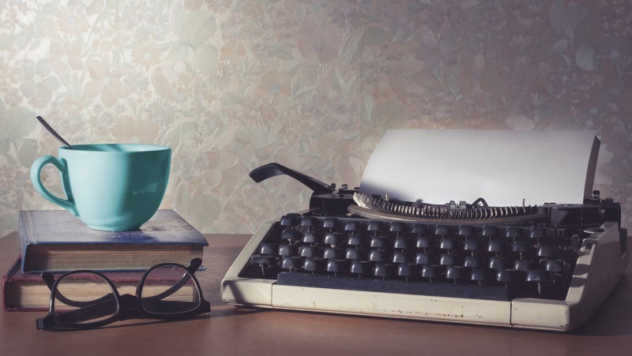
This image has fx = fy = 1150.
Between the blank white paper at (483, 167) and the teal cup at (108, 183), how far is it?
37.6 cm
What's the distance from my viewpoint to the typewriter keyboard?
91.7 cm
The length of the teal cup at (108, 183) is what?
11.9 cm
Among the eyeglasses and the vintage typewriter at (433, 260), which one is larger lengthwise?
the vintage typewriter
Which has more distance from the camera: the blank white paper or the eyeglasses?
the blank white paper
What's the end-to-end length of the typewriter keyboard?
25.8 cm
